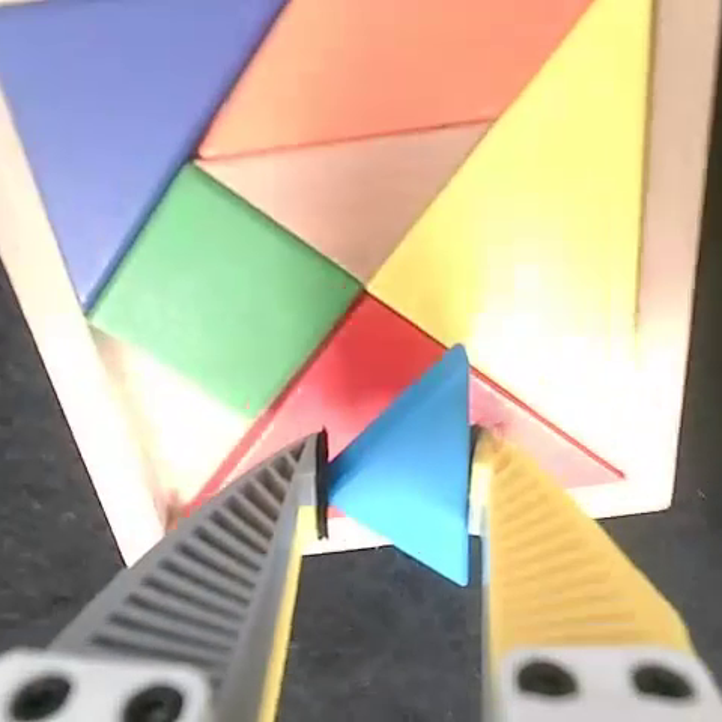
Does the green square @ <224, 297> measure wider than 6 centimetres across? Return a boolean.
false
